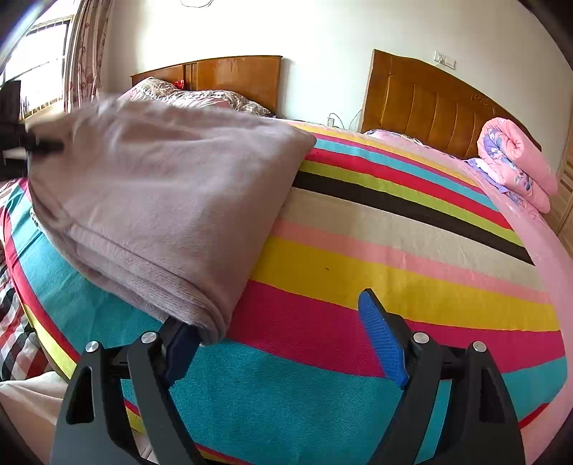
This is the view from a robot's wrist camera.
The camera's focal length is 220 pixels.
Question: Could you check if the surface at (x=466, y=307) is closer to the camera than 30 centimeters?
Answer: Yes.

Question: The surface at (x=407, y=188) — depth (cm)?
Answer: Roughly 27.5 centimeters.

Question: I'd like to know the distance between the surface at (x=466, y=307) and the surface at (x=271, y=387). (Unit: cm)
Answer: Roughly 16.1 centimeters.

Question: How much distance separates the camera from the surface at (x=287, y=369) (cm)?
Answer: Roughly 10.1 centimeters.

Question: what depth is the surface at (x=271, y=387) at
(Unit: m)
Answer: Roughly 0.092 meters.

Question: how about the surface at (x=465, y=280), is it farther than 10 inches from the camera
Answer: No.

